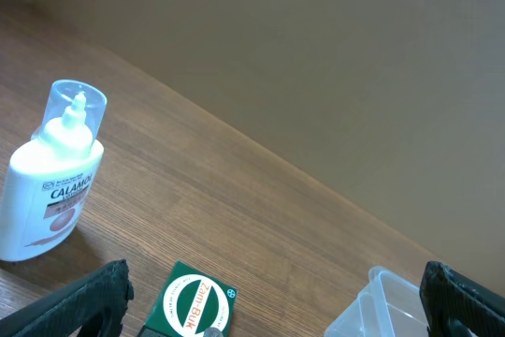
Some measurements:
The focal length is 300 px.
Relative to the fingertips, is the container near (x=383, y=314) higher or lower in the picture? Lower
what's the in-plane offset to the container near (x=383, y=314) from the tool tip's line Right 86 mm, then down 140 mm
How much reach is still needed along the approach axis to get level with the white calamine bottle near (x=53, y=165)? 97 mm
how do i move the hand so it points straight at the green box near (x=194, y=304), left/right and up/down Left 65 mm, then down 129 mm
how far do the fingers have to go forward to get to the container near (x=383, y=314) 96 mm
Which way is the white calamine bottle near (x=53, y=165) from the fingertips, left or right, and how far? Left 138 mm
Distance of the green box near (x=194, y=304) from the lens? 239 mm
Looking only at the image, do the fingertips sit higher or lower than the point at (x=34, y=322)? Higher
